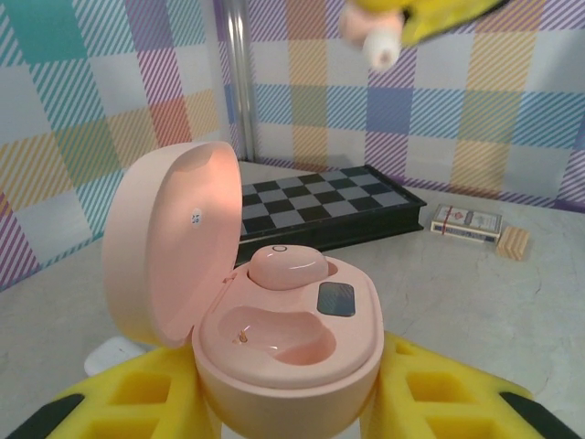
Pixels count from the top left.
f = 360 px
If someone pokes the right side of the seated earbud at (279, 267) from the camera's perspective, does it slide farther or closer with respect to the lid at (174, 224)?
closer
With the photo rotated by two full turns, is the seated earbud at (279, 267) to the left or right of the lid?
right
